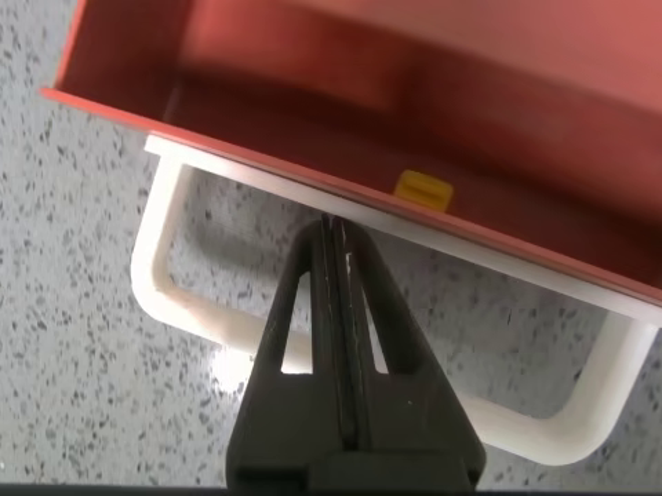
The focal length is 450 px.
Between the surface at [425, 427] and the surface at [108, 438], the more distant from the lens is the surface at [108, 438].
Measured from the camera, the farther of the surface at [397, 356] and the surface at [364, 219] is the surface at [364, 219].
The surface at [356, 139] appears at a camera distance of 15.5 cm.
